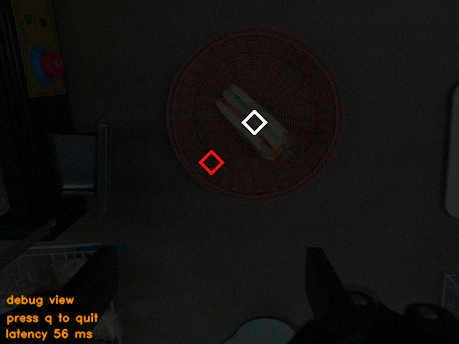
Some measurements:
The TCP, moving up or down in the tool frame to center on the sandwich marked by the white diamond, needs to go 3.8 centimeters up.
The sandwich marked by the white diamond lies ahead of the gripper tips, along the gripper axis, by 33.6 centimeters.
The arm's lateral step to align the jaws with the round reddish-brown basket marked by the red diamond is 3.4 centimeters to the left.
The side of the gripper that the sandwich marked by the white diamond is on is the right.
